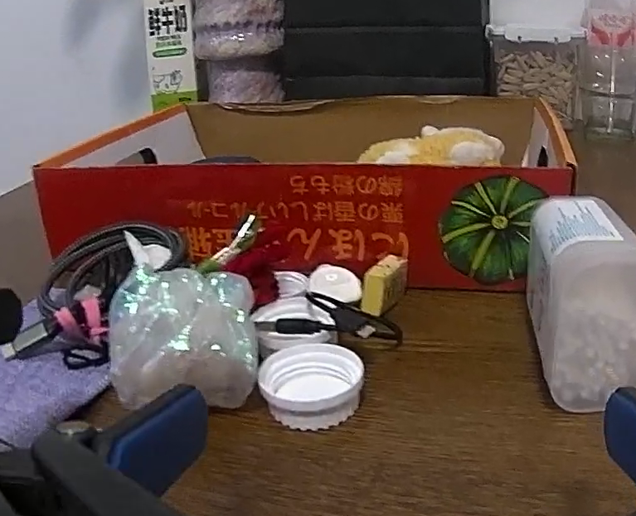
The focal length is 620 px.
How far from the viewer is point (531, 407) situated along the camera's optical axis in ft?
0.764

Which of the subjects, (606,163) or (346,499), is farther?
(606,163)

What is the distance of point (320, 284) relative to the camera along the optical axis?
326 millimetres

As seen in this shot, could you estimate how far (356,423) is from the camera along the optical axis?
0.237 m

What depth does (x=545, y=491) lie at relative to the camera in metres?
0.190

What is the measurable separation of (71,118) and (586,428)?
108.3 cm

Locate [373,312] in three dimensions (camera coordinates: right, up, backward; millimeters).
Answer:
(27, -27, -307)

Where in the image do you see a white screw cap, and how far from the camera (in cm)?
(311, 383), 23.9 cm

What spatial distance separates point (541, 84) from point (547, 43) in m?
0.051

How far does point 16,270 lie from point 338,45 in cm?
49.5

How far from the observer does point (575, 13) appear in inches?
28.55

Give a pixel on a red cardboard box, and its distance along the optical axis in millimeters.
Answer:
(308, 219), 335 millimeters

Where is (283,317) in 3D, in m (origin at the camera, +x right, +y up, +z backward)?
(-0.016, -0.027, -0.279)

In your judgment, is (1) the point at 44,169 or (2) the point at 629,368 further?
(1) the point at 44,169

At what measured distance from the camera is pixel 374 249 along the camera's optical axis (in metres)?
0.333

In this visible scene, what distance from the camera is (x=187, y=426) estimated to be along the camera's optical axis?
0.123 metres

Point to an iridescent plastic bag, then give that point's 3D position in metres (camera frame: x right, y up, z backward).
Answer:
(180, 335), at (-0.052, -0.029, -0.227)

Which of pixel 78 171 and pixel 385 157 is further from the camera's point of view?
pixel 385 157

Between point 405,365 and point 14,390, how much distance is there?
178mm

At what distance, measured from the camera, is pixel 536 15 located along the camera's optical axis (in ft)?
2.446

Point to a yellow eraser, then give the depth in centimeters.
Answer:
[384, 285], 30.4 centimeters
